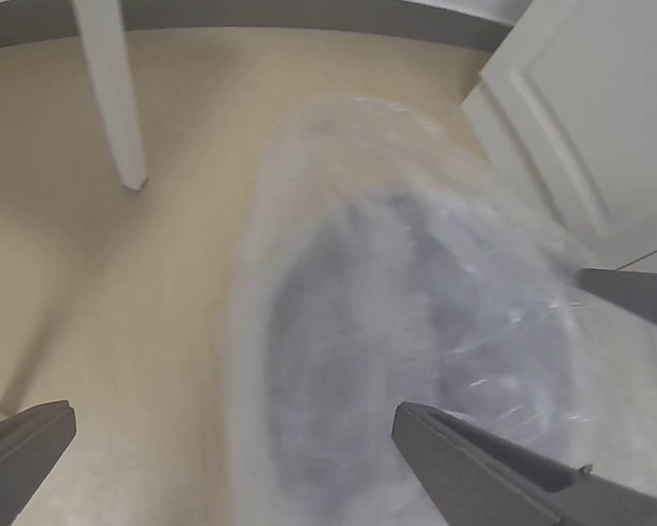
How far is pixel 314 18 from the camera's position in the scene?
602mm

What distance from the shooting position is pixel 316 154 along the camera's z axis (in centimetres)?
50.9

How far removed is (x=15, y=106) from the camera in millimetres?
362

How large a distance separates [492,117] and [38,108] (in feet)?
2.539

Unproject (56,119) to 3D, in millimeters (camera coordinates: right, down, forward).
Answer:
(-383, -209, 383)

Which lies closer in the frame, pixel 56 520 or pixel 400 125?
pixel 56 520

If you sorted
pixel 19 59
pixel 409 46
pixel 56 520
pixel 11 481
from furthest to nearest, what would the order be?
pixel 409 46 → pixel 19 59 → pixel 56 520 → pixel 11 481

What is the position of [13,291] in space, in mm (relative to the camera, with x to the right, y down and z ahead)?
(-352, 41, 298)

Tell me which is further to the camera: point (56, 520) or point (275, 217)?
point (275, 217)

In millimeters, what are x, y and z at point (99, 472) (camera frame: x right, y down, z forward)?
(-215, 220, 276)

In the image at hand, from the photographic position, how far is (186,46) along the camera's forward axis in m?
0.509

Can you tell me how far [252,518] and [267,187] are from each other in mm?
394

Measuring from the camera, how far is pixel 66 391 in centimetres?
29.0

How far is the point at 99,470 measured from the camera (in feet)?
0.910

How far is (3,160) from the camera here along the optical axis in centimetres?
33.4

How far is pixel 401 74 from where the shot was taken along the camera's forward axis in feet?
2.172

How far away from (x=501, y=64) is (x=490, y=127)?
0.117 metres

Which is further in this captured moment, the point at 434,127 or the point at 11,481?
the point at 434,127

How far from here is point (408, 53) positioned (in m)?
0.703

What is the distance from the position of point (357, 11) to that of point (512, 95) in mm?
335

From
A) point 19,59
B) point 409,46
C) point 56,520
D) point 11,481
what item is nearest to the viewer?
point 11,481

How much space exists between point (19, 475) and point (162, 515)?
12.78 inches

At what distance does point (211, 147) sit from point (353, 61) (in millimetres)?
357
